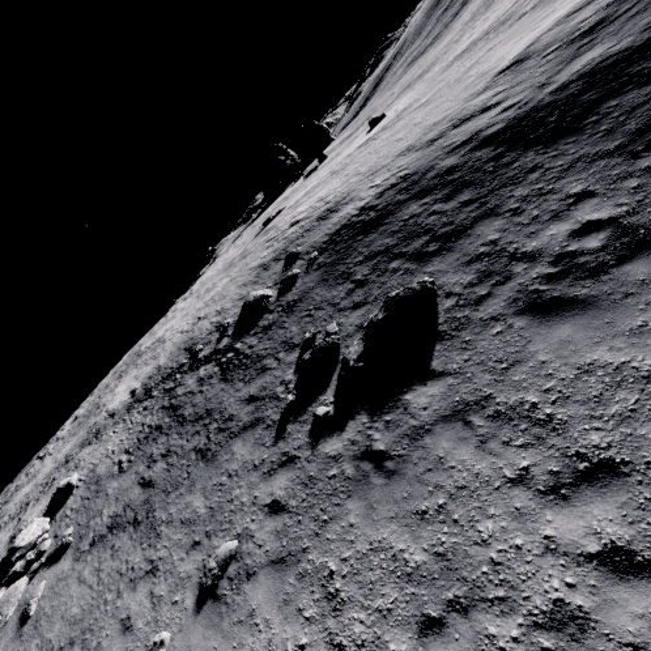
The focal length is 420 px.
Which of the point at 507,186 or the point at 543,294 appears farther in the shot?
the point at 507,186

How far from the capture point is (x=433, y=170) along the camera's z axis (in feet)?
48.1

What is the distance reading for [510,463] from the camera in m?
6.15

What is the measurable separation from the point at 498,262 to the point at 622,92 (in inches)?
212

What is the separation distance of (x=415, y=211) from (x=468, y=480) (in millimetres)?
9363

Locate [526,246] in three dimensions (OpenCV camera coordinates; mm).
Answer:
(4180, -1673, 8855)

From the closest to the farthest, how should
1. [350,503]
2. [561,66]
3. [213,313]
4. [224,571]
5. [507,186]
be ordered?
1. [350,503]
2. [224,571]
3. [507,186]
4. [561,66]
5. [213,313]

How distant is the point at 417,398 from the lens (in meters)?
8.17

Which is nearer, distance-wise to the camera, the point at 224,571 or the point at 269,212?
the point at 224,571

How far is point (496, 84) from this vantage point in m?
16.3

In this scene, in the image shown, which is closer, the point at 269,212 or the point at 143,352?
the point at 143,352

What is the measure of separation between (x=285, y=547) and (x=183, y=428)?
736 centimetres

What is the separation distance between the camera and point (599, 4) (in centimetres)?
1435

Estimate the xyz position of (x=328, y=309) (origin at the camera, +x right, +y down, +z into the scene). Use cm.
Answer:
(8, -54, 1310)

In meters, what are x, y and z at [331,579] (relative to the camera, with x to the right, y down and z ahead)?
(0.08, 4.03, 6.78)

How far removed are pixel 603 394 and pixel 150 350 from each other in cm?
2578

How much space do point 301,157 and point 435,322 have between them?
72.2 meters

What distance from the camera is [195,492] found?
1087 centimetres

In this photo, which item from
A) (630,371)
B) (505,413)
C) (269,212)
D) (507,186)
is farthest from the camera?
(269,212)

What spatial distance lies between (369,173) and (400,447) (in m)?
15.3

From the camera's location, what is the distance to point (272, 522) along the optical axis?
8.45m

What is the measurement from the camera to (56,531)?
14.3m

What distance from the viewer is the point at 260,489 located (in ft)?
30.7
